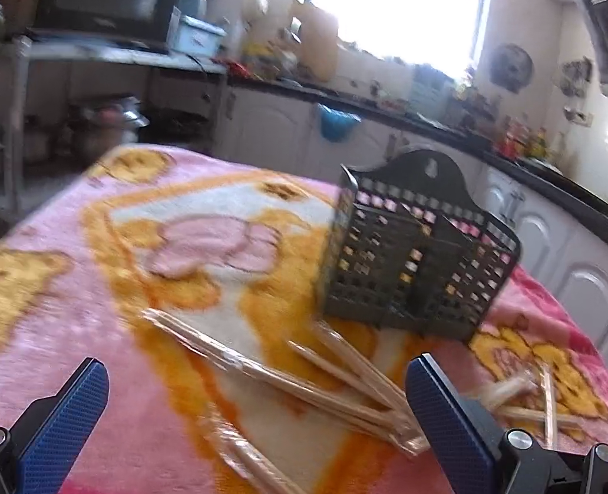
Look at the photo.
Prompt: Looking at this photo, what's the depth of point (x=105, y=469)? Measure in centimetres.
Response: 13.9 centimetres

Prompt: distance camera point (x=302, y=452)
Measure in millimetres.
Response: 189 millimetres

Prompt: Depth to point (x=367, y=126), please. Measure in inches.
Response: 61.3 inches

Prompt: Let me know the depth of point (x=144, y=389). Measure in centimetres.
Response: 19.5 centimetres

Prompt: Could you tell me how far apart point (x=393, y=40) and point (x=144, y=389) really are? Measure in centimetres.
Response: 230.2 centimetres

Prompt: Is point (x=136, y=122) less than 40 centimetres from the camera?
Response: No

